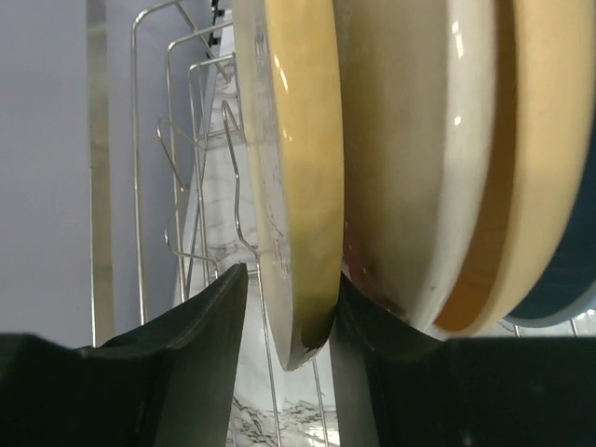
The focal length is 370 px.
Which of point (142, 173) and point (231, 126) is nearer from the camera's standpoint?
point (142, 173)

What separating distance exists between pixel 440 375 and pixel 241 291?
0.104 metres

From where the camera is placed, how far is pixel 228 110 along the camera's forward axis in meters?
0.305

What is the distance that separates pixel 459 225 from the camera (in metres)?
0.077

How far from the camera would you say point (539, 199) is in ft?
0.241

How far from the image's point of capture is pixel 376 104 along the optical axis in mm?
94

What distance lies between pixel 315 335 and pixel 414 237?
47mm

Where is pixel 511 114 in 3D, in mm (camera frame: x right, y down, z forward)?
(40, -21, 68)

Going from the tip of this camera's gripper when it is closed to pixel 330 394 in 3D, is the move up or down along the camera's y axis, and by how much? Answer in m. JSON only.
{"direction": "down", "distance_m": 0.096}

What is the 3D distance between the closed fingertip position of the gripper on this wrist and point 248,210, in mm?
147

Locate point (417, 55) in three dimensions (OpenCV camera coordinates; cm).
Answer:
(2.4, -3.6, 7.6)

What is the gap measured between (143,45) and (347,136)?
21.9 cm

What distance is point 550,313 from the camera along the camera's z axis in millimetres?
111

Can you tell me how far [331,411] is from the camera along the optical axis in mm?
248

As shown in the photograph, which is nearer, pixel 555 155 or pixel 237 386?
pixel 555 155

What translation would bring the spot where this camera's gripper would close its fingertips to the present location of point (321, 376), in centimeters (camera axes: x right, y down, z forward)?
(2.1, 8.5, 10.5)

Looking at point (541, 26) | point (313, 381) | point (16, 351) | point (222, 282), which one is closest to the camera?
point (16, 351)

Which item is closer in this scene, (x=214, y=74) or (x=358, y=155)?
(x=358, y=155)

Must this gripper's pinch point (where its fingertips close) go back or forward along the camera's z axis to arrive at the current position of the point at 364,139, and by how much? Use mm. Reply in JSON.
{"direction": "back", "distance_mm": 46}

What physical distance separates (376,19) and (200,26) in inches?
11.45

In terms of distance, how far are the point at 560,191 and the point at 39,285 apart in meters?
0.247

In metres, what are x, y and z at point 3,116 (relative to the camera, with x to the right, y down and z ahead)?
(-0.152, -0.057, 0.185)

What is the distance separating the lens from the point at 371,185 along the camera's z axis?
105 millimetres

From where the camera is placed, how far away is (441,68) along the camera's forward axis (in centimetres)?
6.8

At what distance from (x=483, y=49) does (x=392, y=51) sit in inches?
0.95

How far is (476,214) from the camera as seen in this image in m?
0.078

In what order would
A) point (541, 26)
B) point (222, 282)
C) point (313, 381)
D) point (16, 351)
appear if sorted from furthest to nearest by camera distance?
point (313, 381), point (222, 282), point (541, 26), point (16, 351)
